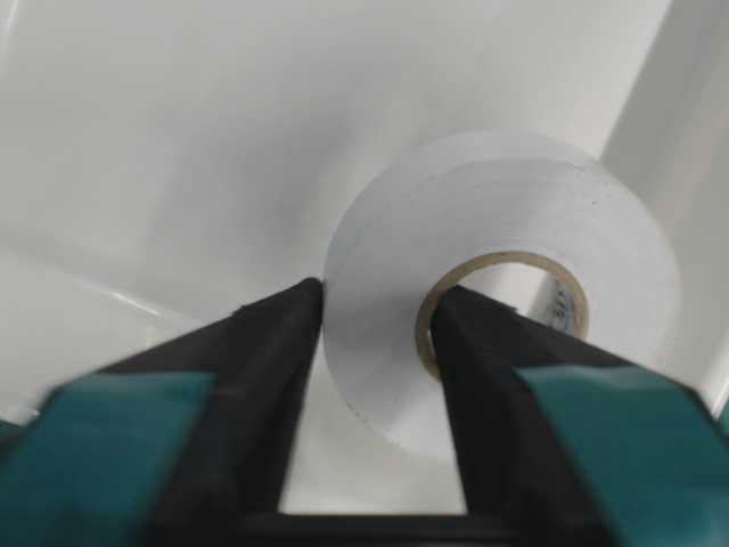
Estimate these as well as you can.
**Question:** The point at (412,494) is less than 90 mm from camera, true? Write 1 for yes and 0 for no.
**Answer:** 0

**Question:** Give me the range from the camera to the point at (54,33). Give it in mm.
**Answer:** about 183 mm

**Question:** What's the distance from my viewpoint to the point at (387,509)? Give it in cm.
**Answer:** about 21.4 cm

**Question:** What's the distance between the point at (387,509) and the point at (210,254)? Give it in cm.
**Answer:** about 9.2 cm

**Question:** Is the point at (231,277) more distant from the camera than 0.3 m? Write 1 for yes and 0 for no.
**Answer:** 0

